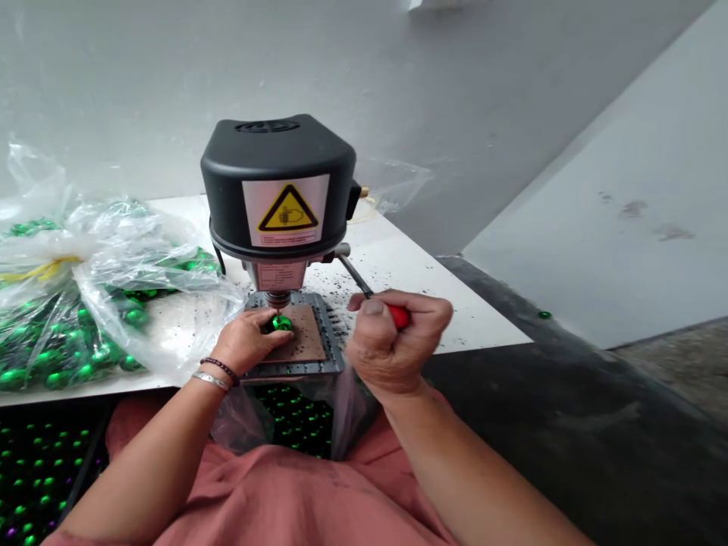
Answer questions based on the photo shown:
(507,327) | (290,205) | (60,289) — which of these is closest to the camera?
(290,205)

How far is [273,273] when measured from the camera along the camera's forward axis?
184 millimetres

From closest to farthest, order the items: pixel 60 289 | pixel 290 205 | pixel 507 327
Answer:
pixel 290 205
pixel 60 289
pixel 507 327

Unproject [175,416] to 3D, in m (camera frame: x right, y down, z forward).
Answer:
(-0.161, 0.177, 0.170)

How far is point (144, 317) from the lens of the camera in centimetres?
29.7

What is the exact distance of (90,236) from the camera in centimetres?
23.7

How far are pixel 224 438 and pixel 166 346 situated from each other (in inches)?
8.28

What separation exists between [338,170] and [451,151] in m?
1.066

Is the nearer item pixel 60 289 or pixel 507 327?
pixel 60 289

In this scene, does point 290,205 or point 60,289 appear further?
point 60,289

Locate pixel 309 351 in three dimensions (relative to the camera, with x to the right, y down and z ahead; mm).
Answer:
(-69, 144, 329)

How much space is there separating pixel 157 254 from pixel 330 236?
28.7 centimetres

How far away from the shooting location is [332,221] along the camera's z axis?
14.3cm

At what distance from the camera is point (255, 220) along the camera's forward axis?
0.110 meters

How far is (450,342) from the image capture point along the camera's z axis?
0.449 metres

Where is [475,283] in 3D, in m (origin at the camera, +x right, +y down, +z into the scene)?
(0.555, 0.074, 1.670)

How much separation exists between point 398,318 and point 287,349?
19.5 centimetres

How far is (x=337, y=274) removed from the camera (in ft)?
1.681

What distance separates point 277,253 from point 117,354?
332 mm

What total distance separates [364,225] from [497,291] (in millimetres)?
1193

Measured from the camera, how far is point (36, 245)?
17.2 cm

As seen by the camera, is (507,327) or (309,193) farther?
(507,327)

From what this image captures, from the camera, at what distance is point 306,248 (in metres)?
0.137
